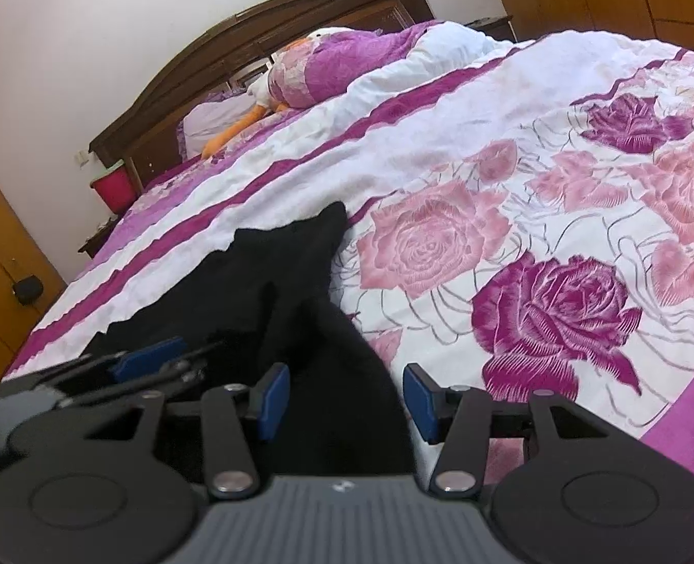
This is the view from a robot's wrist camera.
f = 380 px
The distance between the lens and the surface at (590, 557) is 0.034 m.
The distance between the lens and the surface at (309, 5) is 1.651 m.
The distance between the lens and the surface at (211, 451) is 0.065 m.
